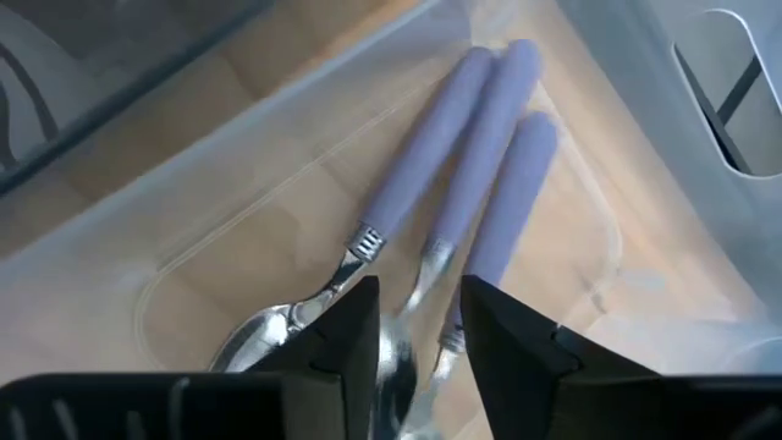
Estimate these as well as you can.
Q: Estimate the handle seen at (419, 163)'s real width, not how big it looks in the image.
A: 1.4 centimeters.
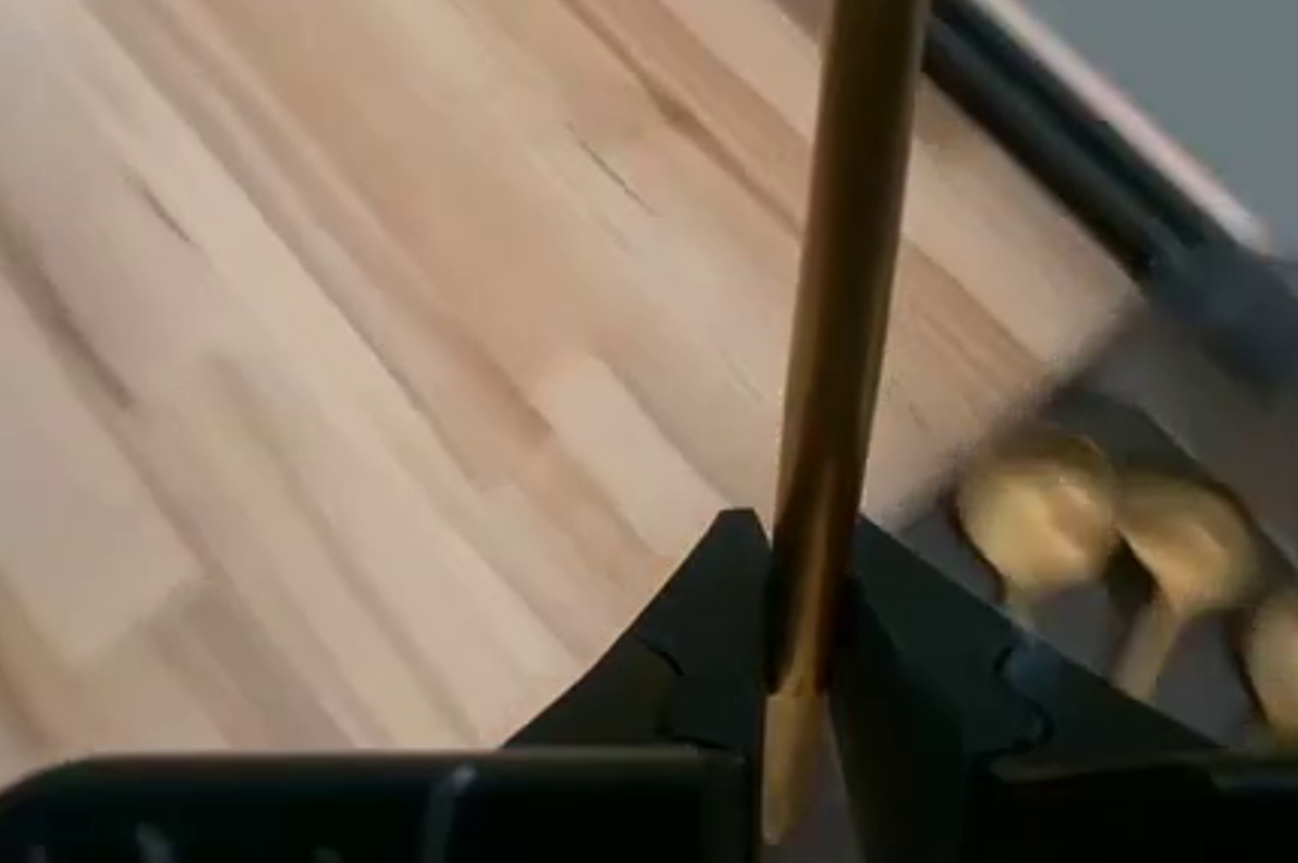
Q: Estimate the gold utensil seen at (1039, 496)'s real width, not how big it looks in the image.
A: 3.8 centimeters.
